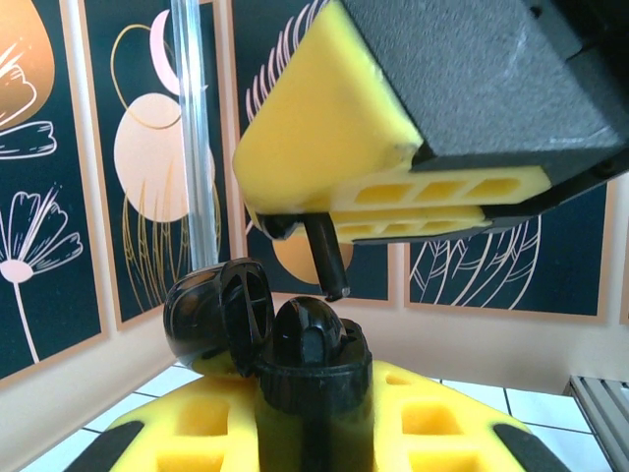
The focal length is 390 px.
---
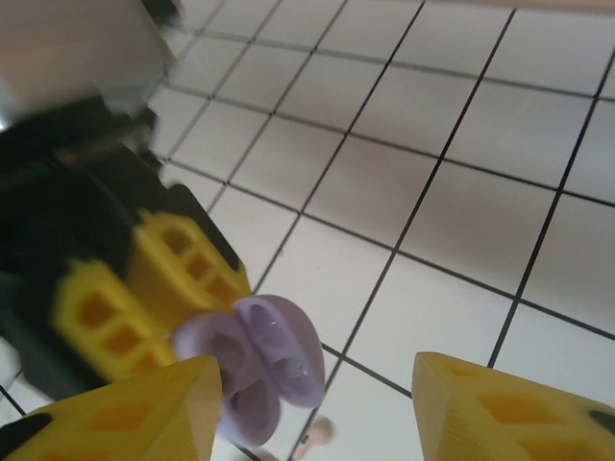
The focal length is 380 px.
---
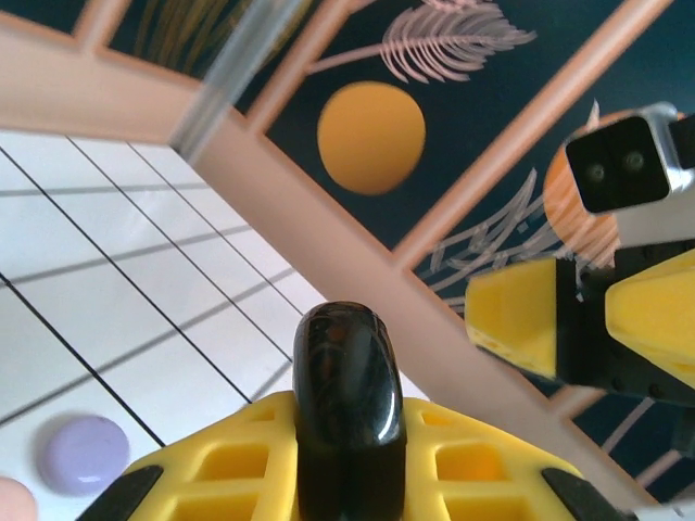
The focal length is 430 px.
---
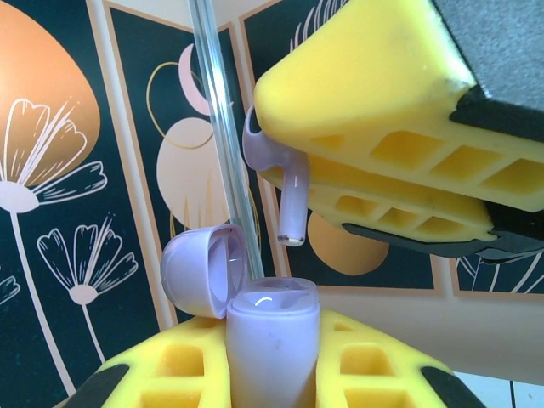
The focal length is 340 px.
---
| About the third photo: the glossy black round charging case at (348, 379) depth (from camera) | 2.9 inches |
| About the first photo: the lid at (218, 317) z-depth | 2.7 inches |
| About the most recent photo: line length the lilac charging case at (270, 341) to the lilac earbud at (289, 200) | 1.2 inches |
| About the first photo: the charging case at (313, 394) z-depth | 2.4 inches |
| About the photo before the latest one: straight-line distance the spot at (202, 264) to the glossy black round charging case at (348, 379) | 19.3 inches |
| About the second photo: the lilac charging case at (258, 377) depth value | 5.0 inches |
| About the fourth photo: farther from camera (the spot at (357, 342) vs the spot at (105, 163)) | the spot at (105, 163) |
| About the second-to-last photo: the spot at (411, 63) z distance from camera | 26.1 inches |
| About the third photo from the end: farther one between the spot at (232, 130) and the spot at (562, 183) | the spot at (232, 130) |
